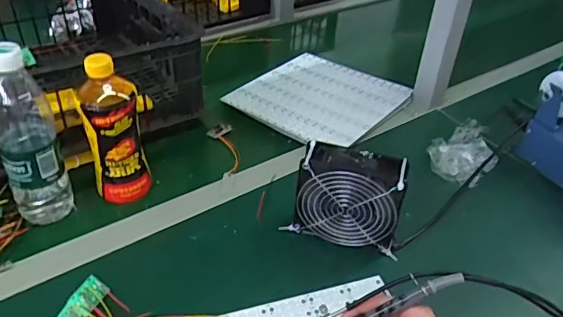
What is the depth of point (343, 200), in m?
0.55
